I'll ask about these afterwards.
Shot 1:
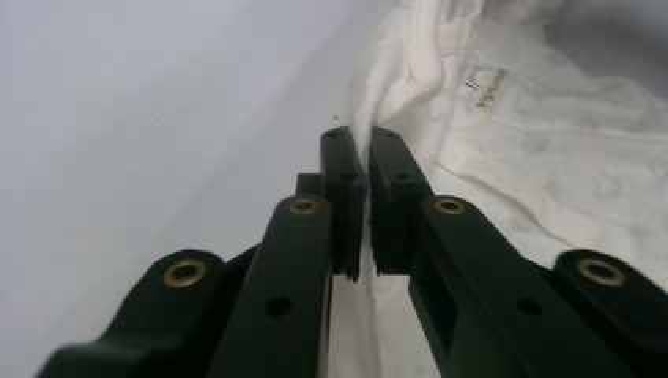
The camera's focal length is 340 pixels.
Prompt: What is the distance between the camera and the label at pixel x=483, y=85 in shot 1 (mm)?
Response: ~193 millimetres.

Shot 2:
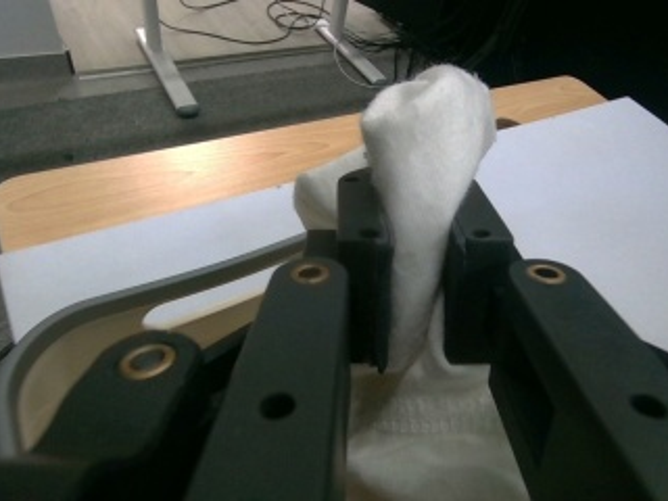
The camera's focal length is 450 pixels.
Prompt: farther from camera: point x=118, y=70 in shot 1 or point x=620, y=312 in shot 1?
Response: Point x=118, y=70 in shot 1.

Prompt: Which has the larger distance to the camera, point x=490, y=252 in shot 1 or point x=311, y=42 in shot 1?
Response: Point x=311, y=42 in shot 1.

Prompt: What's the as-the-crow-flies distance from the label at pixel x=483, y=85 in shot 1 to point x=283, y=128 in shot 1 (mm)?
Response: ~115 millimetres.

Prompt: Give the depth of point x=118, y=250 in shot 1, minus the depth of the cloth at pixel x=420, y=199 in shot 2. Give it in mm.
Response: 45 millimetres.

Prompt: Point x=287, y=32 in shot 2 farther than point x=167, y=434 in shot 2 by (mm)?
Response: ~1907 millimetres.

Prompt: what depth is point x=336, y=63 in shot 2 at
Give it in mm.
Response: ~1866 millimetres.

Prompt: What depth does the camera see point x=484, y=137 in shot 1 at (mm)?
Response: ~179 millimetres.

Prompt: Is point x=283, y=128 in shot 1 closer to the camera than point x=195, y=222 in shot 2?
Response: Yes.

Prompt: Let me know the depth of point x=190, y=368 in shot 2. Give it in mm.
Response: ~64 millimetres.

